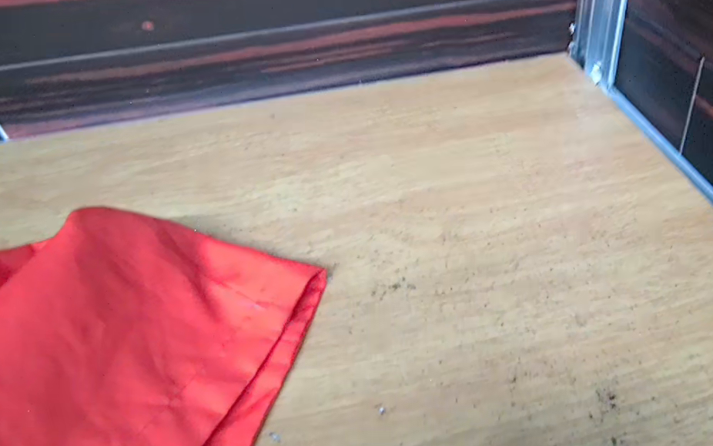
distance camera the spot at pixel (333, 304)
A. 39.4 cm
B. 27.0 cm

B

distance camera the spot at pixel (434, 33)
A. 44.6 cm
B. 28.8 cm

A

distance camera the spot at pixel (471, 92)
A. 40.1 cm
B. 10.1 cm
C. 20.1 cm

A

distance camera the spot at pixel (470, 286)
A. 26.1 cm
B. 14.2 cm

A

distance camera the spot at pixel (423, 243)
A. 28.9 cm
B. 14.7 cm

A

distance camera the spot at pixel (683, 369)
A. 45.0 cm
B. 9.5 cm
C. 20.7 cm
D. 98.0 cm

C

